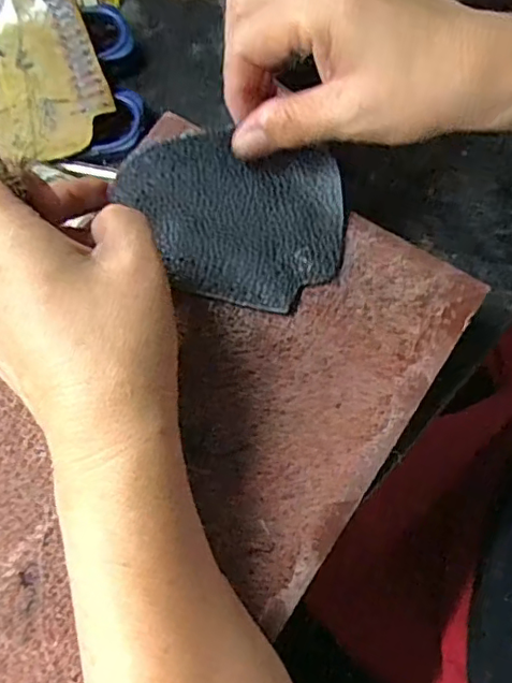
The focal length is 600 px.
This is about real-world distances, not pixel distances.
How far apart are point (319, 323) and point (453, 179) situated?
0.127m

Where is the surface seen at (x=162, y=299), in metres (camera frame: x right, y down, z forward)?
(-0.033, -0.015, 0.222)

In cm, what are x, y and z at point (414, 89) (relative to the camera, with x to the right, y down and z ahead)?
(6.4, -10.0, 24.8)

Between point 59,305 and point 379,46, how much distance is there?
0.155 meters

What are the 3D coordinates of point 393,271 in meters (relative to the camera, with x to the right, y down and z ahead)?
(0.063, -0.032, 0.277)

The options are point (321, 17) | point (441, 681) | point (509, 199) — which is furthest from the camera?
point (441, 681)

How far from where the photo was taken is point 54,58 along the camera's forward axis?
1.187 feet

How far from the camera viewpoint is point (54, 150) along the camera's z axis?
347 millimetres

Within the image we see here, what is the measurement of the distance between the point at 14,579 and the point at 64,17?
0.997 ft

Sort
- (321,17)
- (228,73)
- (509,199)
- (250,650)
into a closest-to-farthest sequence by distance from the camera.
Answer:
1. (250,650)
2. (321,17)
3. (228,73)
4. (509,199)

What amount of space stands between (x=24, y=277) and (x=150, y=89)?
0.694 ft

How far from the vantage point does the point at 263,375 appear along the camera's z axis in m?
0.267

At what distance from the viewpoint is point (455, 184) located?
0.331 metres

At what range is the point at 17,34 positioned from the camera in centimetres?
36.4

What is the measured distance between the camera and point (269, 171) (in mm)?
291

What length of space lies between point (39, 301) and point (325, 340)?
0.121 metres

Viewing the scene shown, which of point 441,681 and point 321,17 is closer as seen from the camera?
point 321,17

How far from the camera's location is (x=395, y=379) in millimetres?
260

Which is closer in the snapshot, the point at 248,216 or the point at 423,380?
the point at 423,380

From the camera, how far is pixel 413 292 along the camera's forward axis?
27.3cm

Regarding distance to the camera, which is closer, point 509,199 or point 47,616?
point 47,616

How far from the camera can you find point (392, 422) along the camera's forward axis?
255mm

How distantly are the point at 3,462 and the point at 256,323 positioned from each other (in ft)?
0.412
